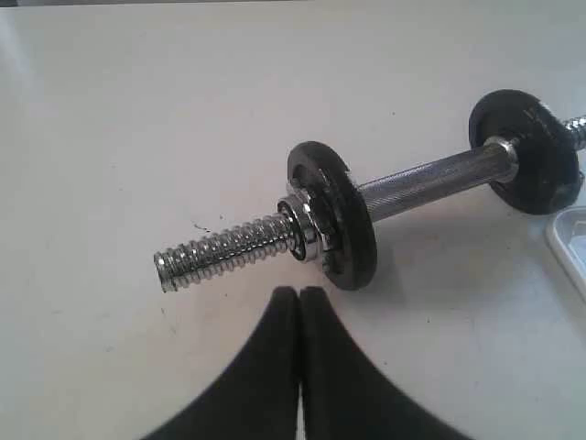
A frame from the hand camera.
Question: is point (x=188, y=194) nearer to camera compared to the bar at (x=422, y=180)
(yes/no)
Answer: No.

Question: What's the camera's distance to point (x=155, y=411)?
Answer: I'd estimate 20 cm.

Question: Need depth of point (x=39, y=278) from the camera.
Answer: I'd estimate 26 cm.

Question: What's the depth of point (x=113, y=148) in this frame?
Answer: I'd estimate 36 cm.

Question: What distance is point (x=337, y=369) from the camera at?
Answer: Depth: 8 cm.

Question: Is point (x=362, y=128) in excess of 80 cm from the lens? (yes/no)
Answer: No.

